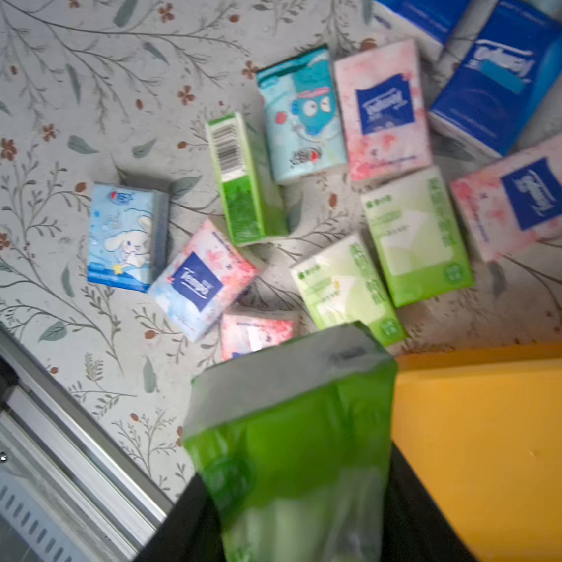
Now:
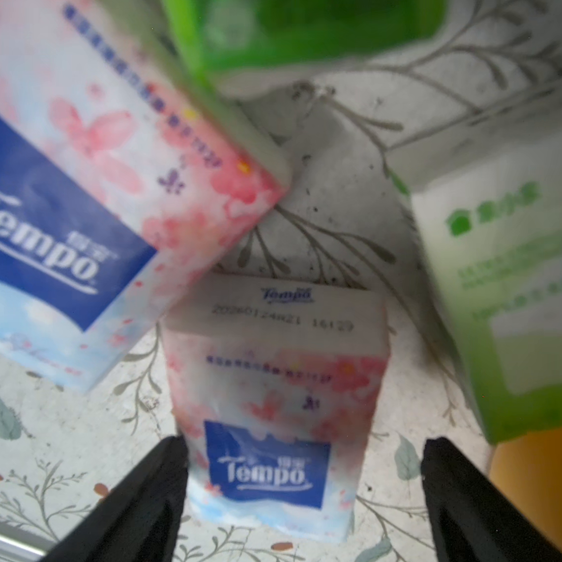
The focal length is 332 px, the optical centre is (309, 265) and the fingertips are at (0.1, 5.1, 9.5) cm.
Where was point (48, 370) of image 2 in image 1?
[185, 328]
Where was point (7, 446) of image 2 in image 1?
[146, 397]
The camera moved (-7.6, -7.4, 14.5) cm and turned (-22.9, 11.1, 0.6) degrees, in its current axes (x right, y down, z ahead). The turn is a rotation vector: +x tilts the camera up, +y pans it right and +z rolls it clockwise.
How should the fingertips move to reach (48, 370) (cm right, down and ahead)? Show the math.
Match in image 1: (185, 328)
Lens distortion: small
Without the rotation = (185, 328) rotated by (22.9, -11.1, -0.6) degrees = (104, 194)
Shift in y = 194 - 370 = -176 px
Pixels from centre = 194 - 265 = -71 px
Depth = (focal length · move down - pixels from centre · move ahead) / shift = (332 · (-7.4) - (-71) · 14.5) / (-176) = (-2456.8 - (-1029.5)) / (-176) = -1427.3 / (-176) = 8.1 cm
Right of the camera ≈ -6.4 cm
Down from the camera ≈ 2.4 cm
Offset = (right, down, depth) - fingertips = (-6.4, 2.4, 8.1) - (0.1, 5.1, 9.5) = (-6.5, -2.7, -1.4) cm
Would the fingertips close on that exact spot? no
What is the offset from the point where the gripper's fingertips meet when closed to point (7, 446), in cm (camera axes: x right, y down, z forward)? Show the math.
Match in image 1: (146, 397)
Lens distortion: small
Without the rotation = (146, 397) rotated by (22.9, -11.1, -0.6) degrees = (74, 266)
Shift in y = 266 - 446 = -180 px
Pixels from centre = 266 - 265 = 1 px
Depth = (focal length · move down - pixels from centre · move ahead) / shift = (332 · (-7.4) - 1 · 14.5) / (-180) = (-2456.8 - 14.5) / (-180) = -2471.3 / (-180) = 13.7 cm
Right of the camera ≈ -12.5 cm
Down from the camera ≈ 7.0 cm
Offset = (right, down, depth) - fingertips = (-12.5, 7.0, 13.7) - (0.1, 5.1, 9.5) = (-12.6, 1.9, 4.2) cm
Would the fingertips close on that exact spot? no
